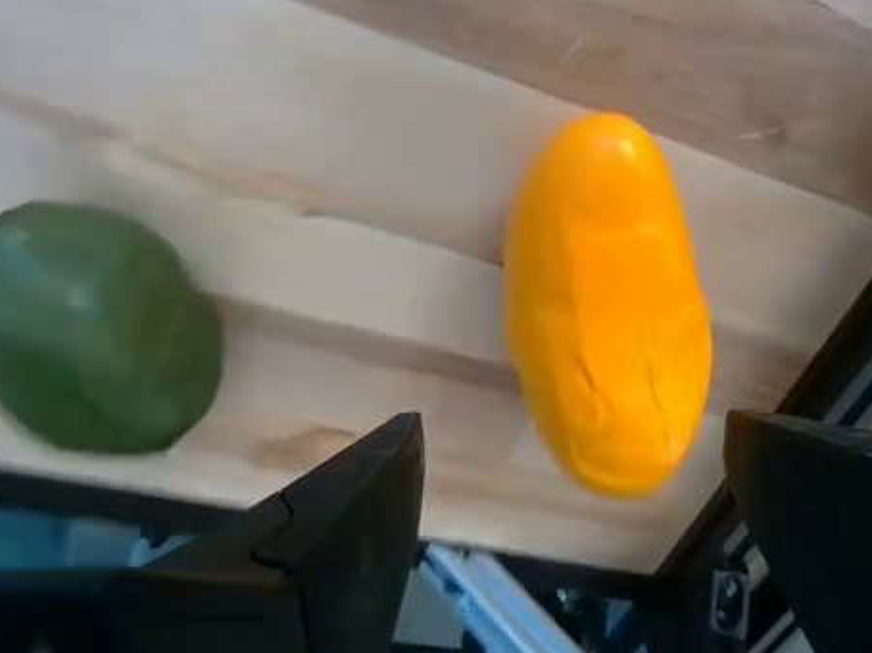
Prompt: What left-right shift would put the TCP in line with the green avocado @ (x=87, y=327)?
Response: Left: 11 cm.

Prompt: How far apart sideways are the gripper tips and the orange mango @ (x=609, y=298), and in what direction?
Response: Right: 1 cm.

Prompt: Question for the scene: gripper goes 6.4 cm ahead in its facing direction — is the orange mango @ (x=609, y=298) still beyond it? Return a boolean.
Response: False

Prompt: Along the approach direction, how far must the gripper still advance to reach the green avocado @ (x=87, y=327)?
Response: 4 cm.

